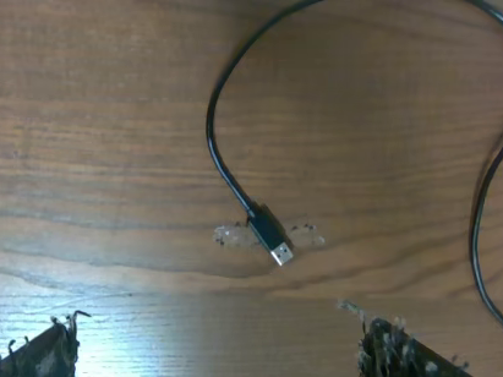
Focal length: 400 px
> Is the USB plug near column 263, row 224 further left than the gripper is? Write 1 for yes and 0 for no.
0
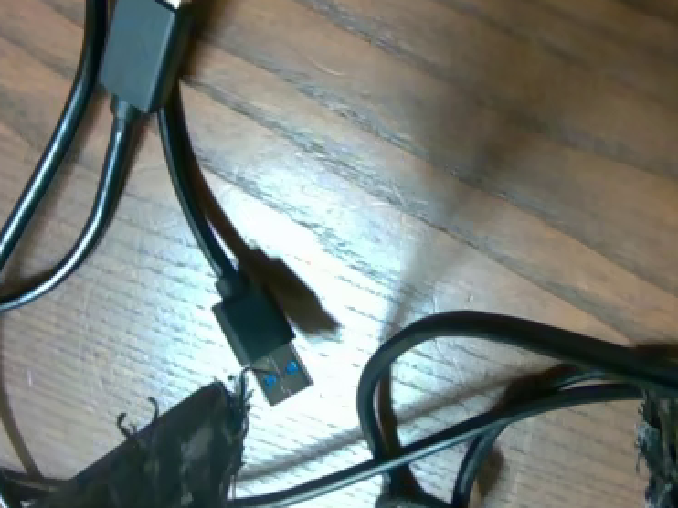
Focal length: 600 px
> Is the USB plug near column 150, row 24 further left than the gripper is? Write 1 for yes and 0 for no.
1
